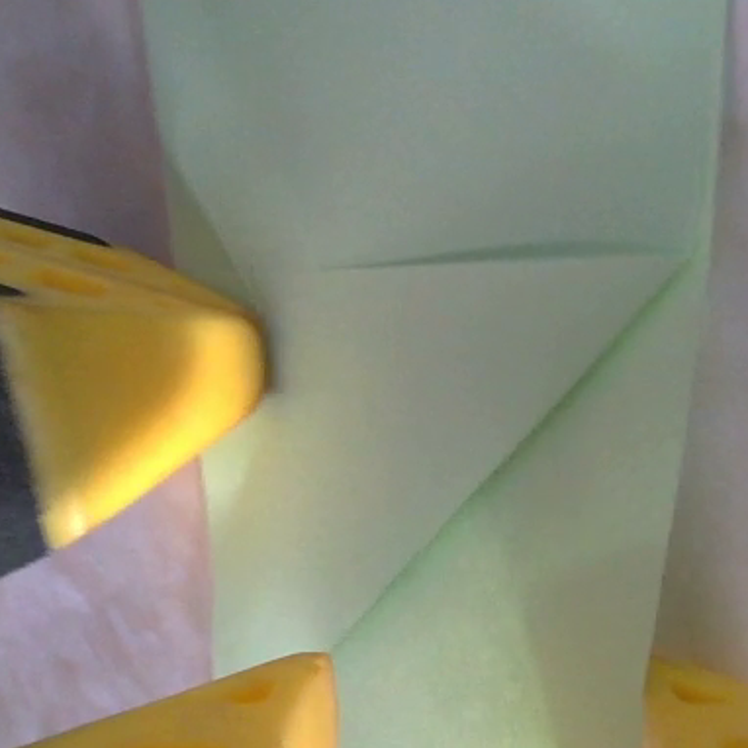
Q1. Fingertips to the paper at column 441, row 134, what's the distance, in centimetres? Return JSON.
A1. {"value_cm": 7.1}

